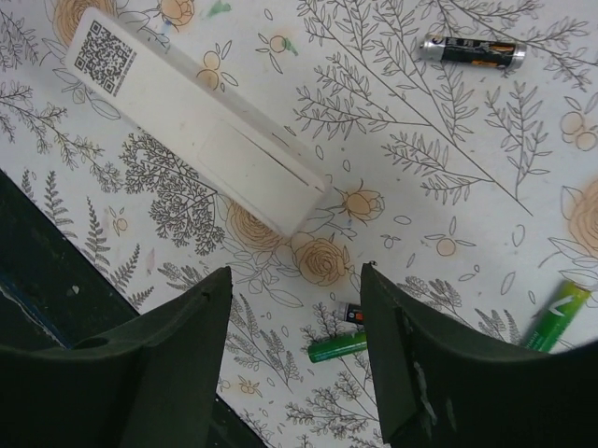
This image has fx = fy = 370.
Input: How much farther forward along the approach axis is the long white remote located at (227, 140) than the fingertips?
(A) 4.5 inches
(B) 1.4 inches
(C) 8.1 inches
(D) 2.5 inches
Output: D
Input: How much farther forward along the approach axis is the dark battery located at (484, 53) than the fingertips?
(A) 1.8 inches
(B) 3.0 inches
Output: B
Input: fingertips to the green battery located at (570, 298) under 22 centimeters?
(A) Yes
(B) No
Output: A
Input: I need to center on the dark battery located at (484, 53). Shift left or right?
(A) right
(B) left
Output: A
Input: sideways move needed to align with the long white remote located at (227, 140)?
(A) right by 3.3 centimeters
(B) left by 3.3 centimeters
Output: B
